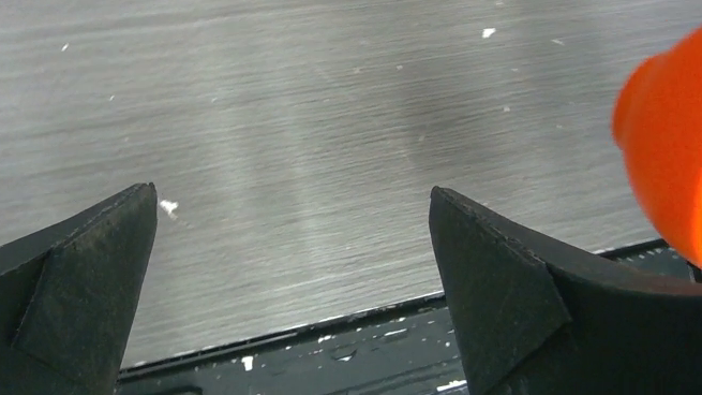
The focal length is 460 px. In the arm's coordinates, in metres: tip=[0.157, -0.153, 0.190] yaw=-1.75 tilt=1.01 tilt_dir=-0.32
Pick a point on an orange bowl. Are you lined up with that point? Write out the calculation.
Orange bowl: pixel (682, 122)
Spot straight below the gripper: (238, 199)
Gap right in the image ≈ 0.129 m
Gap up in the image ≈ 0.026 m
Image right, in the arm's axes = (cos(yaw), sin(yaw)) = (cos(-1.75), sin(-1.75)) = (-0.178, -0.984)
Image up, in the arm's axes = (-sin(yaw), cos(yaw)) = (0.984, -0.178)
Move = gap right × image right + gap up × image up = 0.129 × (-0.178, -0.984) + 0.026 × (0.984, -0.178) = (0.003, -0.132) m
New position = tip + move = (0.157, -0.153) + (0.003, -0.132) = (0.160, -0.285) m
Length of the move = √(0.003² + (-0.132)²) = 0.132 m
Lined up (within 0.02 m)? 0.132 ≥ 0.02, so no
